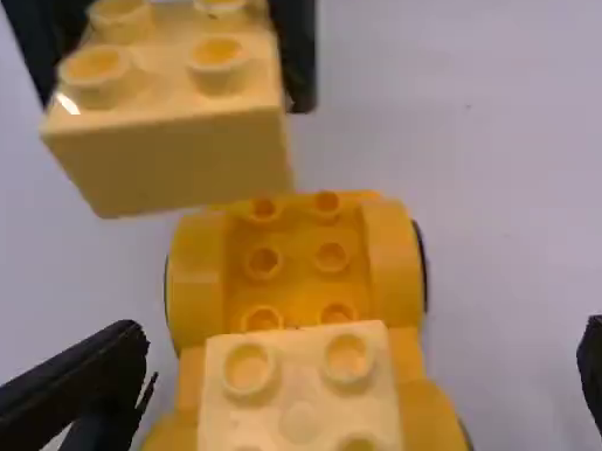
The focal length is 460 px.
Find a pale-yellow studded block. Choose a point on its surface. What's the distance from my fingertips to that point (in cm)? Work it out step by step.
Where the fingertips would meet: at (365, 344), depth ≈ 9.5 cm
Pale-yellow studded block: at (312, 387), depth ≈ 7.5 cm
Ahead = object depth - fingertip depth = 7.5 - 9.5 = -2.0 cm
Right of the fingertips ≈ -0.9 cm
Down from the fingertips ≈ 0.0 cm
Distance = √(ahead² + right² + down²) = √((-2.0)² + (-0.9)² + 0.0²) = 2.2 cm
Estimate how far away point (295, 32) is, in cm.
7.6
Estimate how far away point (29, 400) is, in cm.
6.4
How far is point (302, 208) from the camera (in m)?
0.119
